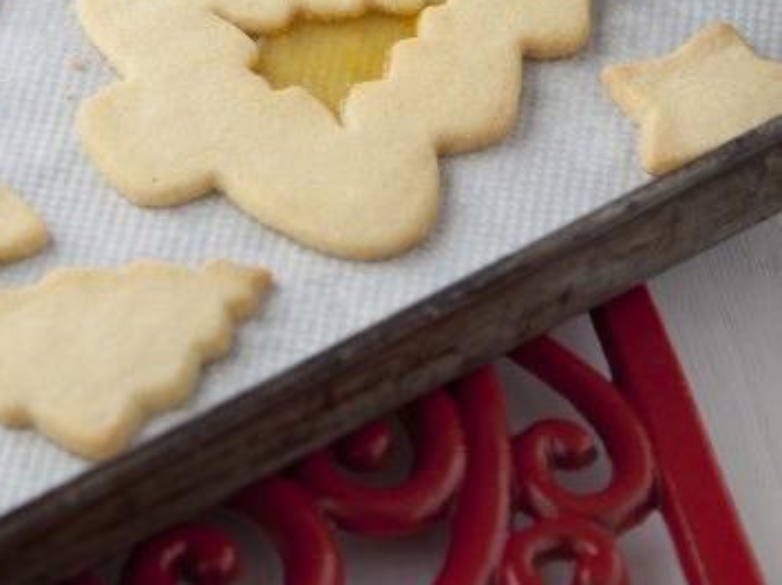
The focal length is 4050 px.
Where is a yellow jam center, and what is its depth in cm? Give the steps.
Pixel: (332, 54)
Edges: (257, 71), (416, 32)
Span in the image = √((416 − 257)² + (71 − 32)²) = 164 px
Real span ≈ 2.9 cm
Depth = focal length × real span / span in the image = 4050 × 2.9 / 164 = 71.6 cm
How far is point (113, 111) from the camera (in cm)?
69.7
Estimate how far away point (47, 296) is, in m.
0.67
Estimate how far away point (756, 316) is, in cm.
69.3
